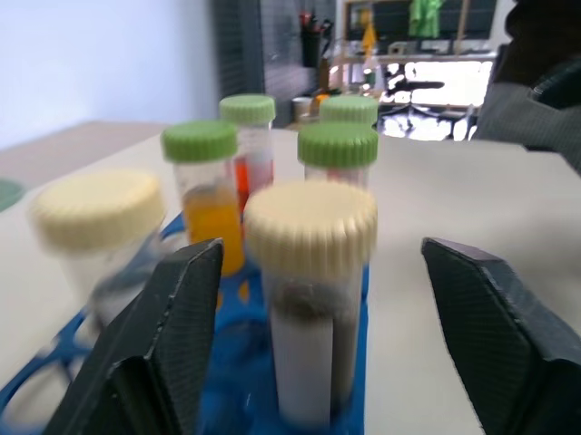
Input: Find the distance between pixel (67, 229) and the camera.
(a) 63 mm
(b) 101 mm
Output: b
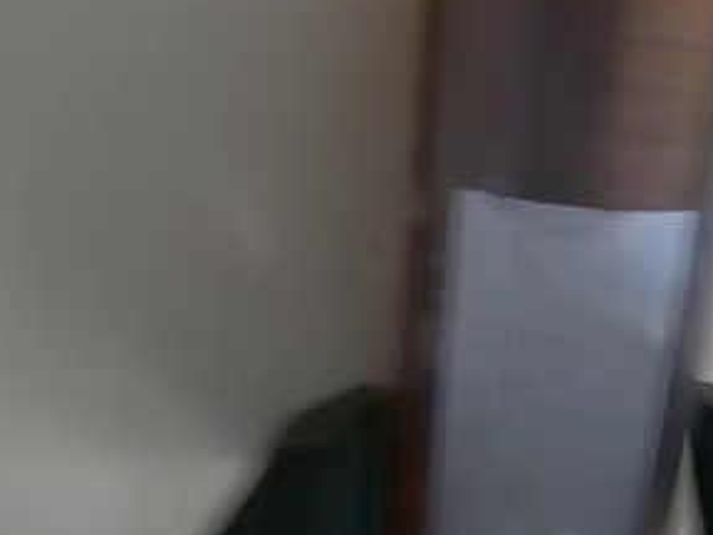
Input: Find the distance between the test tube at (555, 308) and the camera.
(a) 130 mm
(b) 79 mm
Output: b
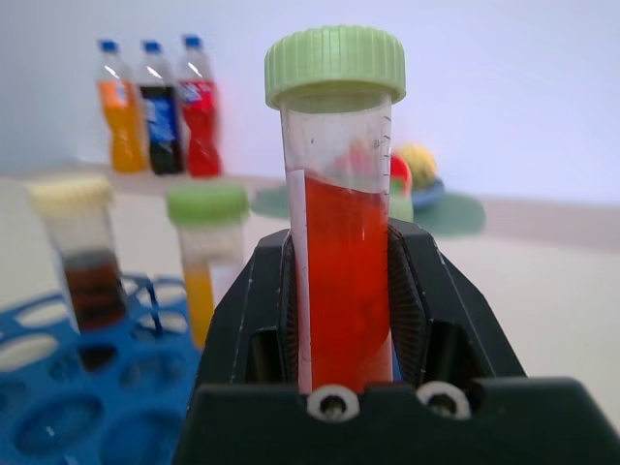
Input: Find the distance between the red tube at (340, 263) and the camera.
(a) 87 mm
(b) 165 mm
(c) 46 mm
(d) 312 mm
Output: a
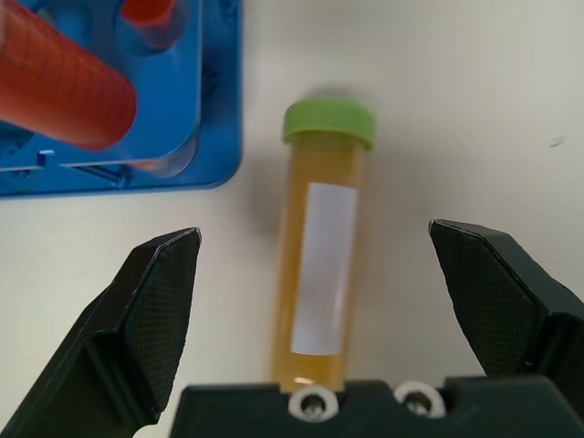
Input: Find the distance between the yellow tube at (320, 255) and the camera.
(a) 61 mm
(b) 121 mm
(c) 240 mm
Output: b
